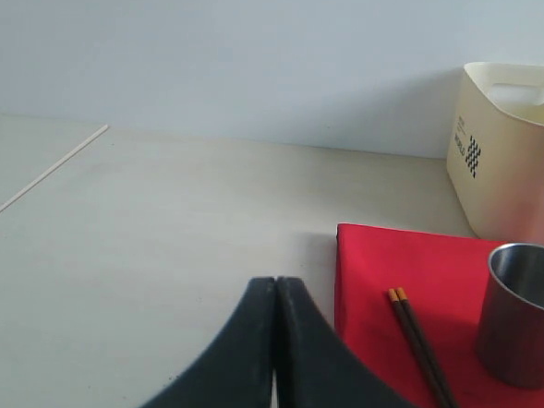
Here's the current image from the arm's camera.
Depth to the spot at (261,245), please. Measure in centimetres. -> about 45 cm
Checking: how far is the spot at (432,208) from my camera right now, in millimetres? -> about 521 mm
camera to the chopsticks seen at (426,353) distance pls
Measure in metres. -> about 0.32 m
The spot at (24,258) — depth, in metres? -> about 0.42 m
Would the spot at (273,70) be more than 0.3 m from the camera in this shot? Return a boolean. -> true
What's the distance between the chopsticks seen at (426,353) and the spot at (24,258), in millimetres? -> about 349 mm
